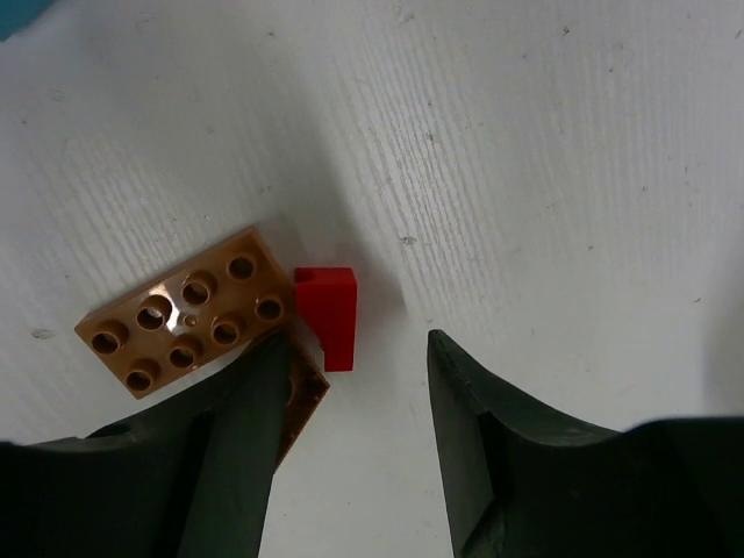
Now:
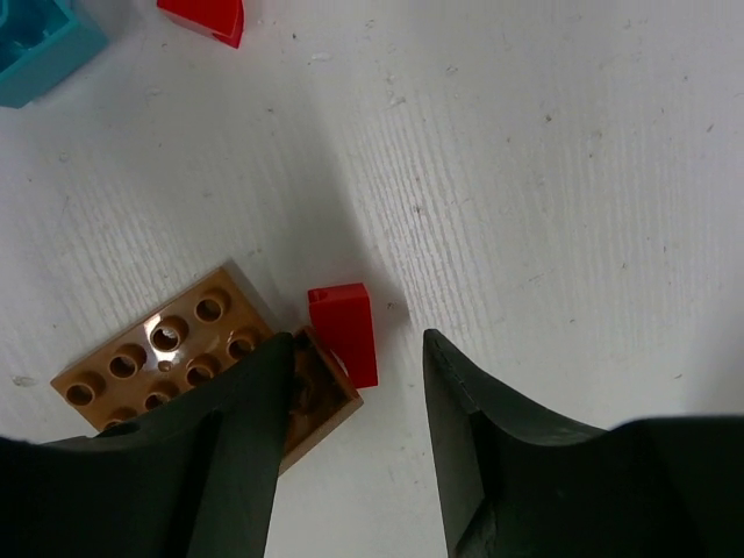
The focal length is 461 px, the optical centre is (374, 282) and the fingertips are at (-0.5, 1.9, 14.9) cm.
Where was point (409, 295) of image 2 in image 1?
[424, 228]
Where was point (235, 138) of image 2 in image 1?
[235, 67]
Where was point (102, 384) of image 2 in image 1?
[127, 334]
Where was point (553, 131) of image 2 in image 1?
[572, 45]
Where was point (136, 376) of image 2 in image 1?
[162, 328]
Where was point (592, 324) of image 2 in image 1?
[610, 251]
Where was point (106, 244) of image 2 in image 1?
[110, 188]
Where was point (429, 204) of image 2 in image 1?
[442, 130]
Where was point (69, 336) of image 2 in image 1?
[83, 286]
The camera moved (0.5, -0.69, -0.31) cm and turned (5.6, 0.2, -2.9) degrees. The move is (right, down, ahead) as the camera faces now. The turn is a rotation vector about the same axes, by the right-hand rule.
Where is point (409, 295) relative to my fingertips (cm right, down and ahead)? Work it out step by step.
Same point in image 1: (424, 228)
Lens distortion: small
With the camera's turn undone = (424, 228) rotated by (-5.6, -0.2, 2.9) degrees = (424, 276)
Parallax in y = 276 - 295 = -19 px
Pixels from centre = 276 - 282 = -6 px
Depth = (focal length × move down - pixels from centre × move ahead) / parallax = (461 × (-0.69) - (-6) × (-0.31)) / (-19) = (-318.09 - 1.86) / (-19) = -319.95 / (-19) = 16.8 cm
Right of the camera = (x - centre x) × depth / focal length = (409 - 374) × 16.8 / 461 = 1.3 cm
Down from the camera = (y - centre y) × depth / focal length = (295 - 282) × 16.8 / 461 = 0.5 cm
Offset = (right, down, depth) - fingertips = (1.3, 0.5, 16.8) - (-0.5, 1.9, 14.9) = (1.8, -1.4, 1.9) cm
Between the fingers? no
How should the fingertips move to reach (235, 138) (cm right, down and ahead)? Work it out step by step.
Same point in image 1: (235, 67)
Lens distortion: small
With the camera's turn undone = (235, 67) rotated by (-5.6, -0.2, 2.9) degrees = (248, 113)
Parallax in y = 113 - 138 = -25 px
Pixels from centre = 113 - 282 = -169 px
Depth = (focal length × move down - pixels from centre × move ahead) / parallax = (461 × (-0.69) - (-169) × (-0.31)) / (-25) = (-318.09 - 52.39) / (-25) = -370.48 / (-25) = 14.8 cm
Right of the camera = (x - centre x) × depth / focal length = (235 - 374) × 14.8 / 461 = -4.5 cm
Down from the camera = (y - centre y) × depth / focal length = (138 - 282) × 14.8 / 461 = -4.6 cm
Offset = (right, down, depth) - fingertips = (-4.5, -4.6, 14.8) - (-0.5, 1.9, 14.9) = (-4.0, -6.5, -0.1) cm
Between the fingers? no
